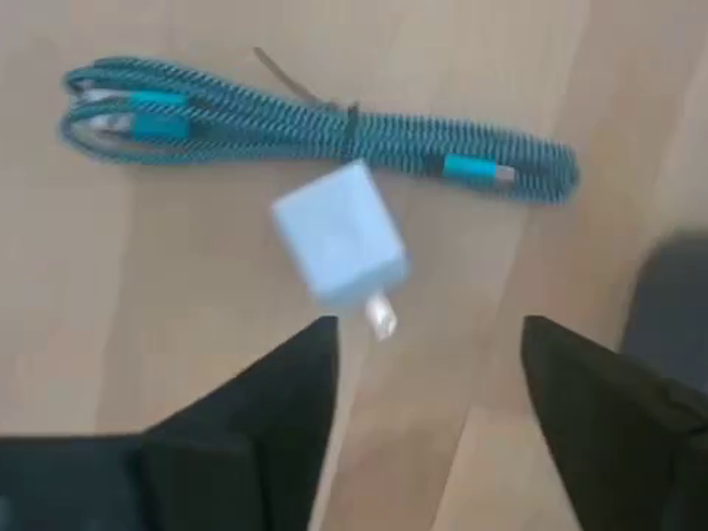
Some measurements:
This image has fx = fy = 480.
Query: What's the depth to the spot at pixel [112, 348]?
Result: 17.3 centimetres.
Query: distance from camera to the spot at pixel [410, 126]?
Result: 16.0 centimetres.
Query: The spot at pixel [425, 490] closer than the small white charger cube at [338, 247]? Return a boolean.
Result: False
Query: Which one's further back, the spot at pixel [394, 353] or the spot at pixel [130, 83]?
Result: The spot at pixel [394, 353].
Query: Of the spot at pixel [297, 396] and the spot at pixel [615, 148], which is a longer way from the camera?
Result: The spot at pixel [615, 148].
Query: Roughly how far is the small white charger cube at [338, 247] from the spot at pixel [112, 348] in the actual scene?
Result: 9.2 centimetres.
